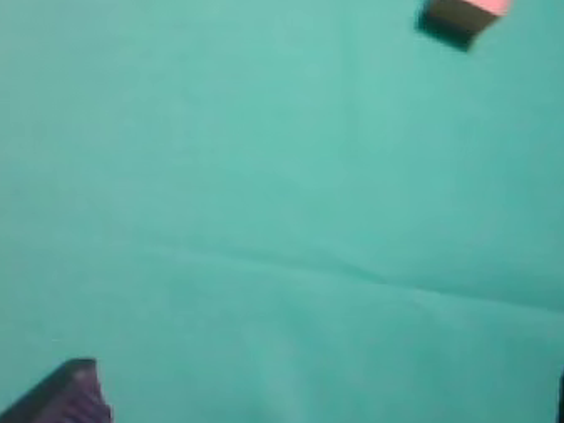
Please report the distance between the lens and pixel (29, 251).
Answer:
About 34.5 cm.
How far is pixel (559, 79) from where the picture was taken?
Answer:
About 40.1 cm.
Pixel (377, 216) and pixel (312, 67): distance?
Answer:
About 7.5 cm.
